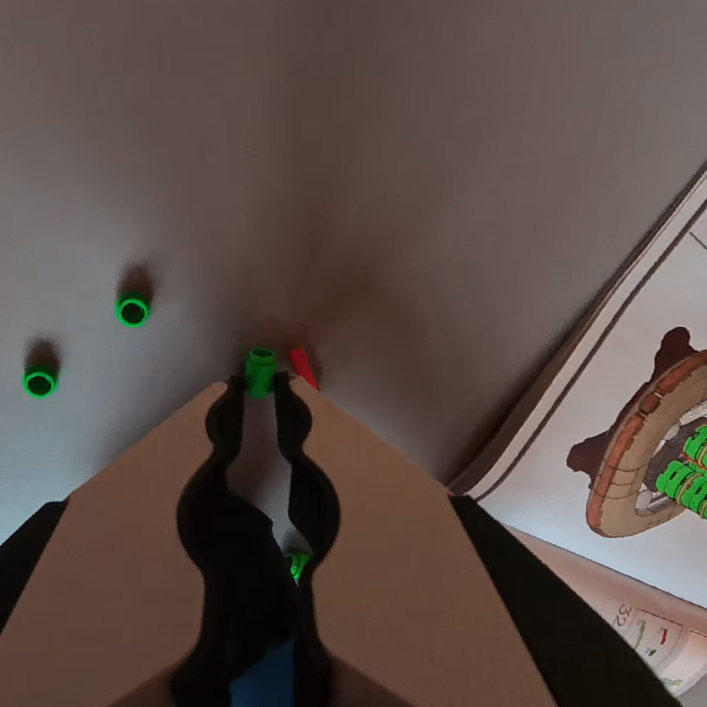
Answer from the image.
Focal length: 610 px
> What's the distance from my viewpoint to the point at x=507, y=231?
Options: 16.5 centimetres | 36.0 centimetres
16.5 centimetres
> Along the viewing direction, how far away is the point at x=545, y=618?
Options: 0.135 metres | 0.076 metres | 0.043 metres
0.076 metres
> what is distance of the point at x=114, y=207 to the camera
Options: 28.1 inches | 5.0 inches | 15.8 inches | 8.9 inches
5.0 inches
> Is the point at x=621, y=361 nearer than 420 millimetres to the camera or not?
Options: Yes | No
Yes
